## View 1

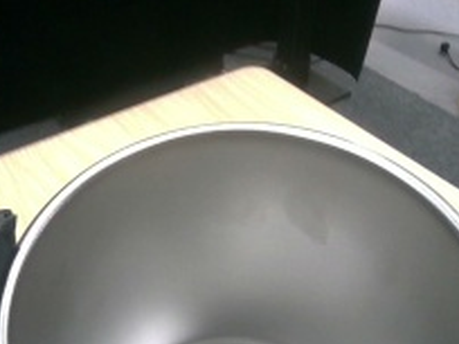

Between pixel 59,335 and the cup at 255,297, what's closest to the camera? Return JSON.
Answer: {"result": "pixel 59,335"}
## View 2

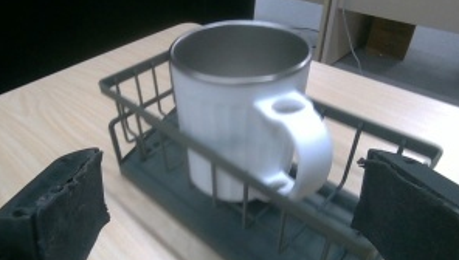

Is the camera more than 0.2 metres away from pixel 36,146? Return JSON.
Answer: {"result": true}
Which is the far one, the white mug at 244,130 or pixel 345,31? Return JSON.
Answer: {"result": "pixel 345,31"}
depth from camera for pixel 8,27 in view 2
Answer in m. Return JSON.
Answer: {"result_m": 0.85}
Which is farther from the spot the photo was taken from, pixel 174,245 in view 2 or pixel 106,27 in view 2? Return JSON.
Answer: {"result": "pixel 106,27 in view 2"}
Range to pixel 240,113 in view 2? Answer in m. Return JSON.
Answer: {"result_m": 0.19}
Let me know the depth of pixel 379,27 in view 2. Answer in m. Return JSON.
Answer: {"result_m": 1.87}
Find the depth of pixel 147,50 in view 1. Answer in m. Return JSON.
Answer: {"result_m": 1.13}
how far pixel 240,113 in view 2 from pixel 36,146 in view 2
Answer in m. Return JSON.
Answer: {"result_m": 0.29}
